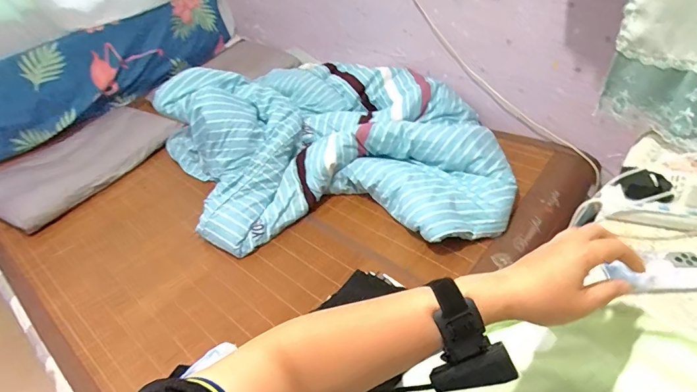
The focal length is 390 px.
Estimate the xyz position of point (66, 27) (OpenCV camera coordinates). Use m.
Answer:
(-1.260, -0.754, 1.744)

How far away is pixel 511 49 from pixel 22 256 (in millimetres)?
1866

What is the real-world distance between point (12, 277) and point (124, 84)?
1.006 meters

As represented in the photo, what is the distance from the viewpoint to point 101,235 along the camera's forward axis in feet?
4.699

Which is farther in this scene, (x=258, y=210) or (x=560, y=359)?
(x=258, y=210)

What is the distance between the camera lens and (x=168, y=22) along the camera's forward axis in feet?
6.314

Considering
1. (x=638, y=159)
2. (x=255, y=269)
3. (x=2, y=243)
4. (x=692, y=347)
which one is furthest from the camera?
(x=2, y=243)

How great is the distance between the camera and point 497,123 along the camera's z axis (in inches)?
60.79

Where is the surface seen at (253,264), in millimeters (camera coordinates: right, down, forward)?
(-296, 213, 1223)

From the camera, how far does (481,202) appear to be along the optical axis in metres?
1.162

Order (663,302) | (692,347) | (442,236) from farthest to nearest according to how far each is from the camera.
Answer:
1. (442,236)
2. (663,302)
3. (692,347)

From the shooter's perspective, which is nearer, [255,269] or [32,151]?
[255,269]

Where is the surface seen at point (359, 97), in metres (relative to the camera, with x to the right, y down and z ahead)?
(0.045, -0.406, 1.610)

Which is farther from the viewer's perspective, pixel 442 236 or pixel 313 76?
pixel 313 76

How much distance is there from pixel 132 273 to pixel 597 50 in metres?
1.611

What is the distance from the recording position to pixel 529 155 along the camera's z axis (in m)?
1.406

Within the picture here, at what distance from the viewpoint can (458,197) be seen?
45.69 inches

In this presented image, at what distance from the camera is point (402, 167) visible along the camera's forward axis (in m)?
1.259

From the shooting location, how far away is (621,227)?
73.8 centimetres

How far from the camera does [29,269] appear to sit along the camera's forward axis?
1.256 metres

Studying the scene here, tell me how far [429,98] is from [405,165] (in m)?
0.345

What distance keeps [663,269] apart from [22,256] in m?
1.835

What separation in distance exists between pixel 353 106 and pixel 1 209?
139.9 centimetres
